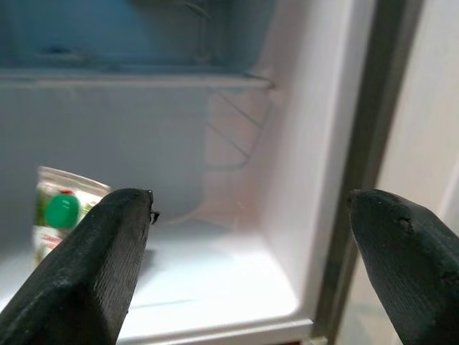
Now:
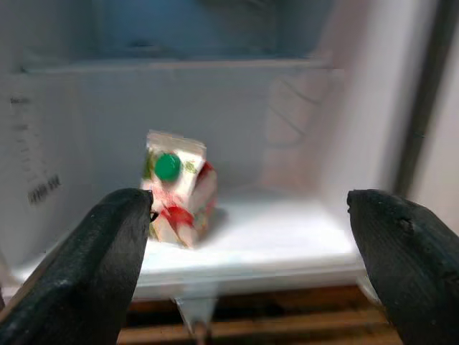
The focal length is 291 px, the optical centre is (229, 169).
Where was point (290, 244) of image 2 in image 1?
[223, 297]
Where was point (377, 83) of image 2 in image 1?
[314, 112]
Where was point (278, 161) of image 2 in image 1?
[221, 186]
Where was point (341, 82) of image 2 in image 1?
[279, 104]
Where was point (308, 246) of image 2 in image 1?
[243, 299]
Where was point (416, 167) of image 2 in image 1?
hidden
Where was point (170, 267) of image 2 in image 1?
hidden
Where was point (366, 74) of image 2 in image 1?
[303, 99]
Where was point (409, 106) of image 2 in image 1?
[349, 144]
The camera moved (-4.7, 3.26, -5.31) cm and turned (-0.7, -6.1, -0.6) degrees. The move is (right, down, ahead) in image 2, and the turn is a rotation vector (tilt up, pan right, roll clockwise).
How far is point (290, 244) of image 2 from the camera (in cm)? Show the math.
In image 1: (223, 297)
Lens distortion: small
Without the rotation = (223, 297) rotated by (0.7, 6.1, 0.6) degrees = (253, 293)
Parallax in y = 293 − 244 = 49 px
Pixels from centre = 293 − 169 = 124 px
Depth = (focal length × move down − pixels from centre × move ahead) ÷ parallax = (291 × 3.26 − 124 × (-5.31)) ÷ 49 = (948.66 − (-658.44)) ÷ 49 = 1607.1 ÷ 49 = 32.8 cm
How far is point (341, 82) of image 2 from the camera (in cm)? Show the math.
In image 1: (279, 104)
Lens distortion: small
Without the rotation = (279, 104) rotated by (0.7, 6.1, 0.6) degrees = (313, 99)
Parallax in x = 313 − 341 = -28 px
Pixels from centre = 313 − 229 = 84 px
Depth = (focal length × move right − pixels from centre × move ahead) ÷ parallax = (291 × (-4.7) − 84 × (-5.31)) ÷ (-28) = (-1367.7 − (-446.04)) ÷ (-28) = -921.66 ÷ (-28) = 32.9 cm
